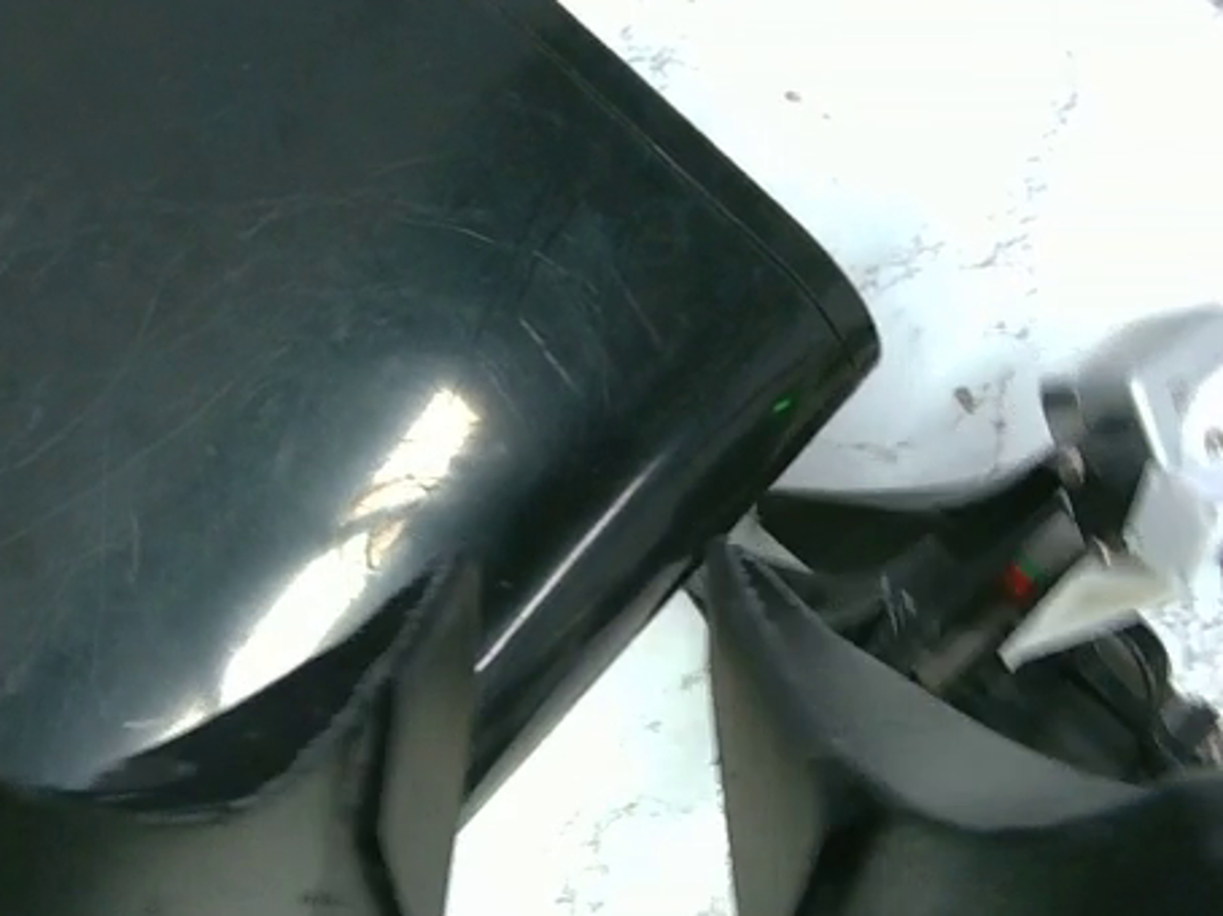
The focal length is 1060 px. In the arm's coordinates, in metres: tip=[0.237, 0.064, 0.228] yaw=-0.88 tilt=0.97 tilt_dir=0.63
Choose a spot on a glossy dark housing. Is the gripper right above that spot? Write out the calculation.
Glossy dark housing: pixel (216, 262)
Where the gripper would land: (574, 565)
Offset right in the picture ~ -0.061 m
Offset up in the picture ~ 0.052 m
Picture right, in the arm's axes = (cos(yaw), sin(yaw)) = (cos(-0.88), sin(-0.88)) = (0.637, -0.771)
Picture up, in the arm's axes = (-sin(yaw), cos(yaw)) = (0.771, 0.637)
Move = offset right * picture right + offset up * picture up = -0.061 * (0.637, -0.771) + 0.052 * (0.771, 0.637) = (0.001, 0.080) m
Goal = tip + move = (0.237, 0.064) + (0.001, 0.080) = (0.238, 0.144) m
Length of the move = sqrt(0.001**2 + 0.080**2) = 0.080 m
Lined up (within 0.02 m)? 0.080 >= 0.02, so no
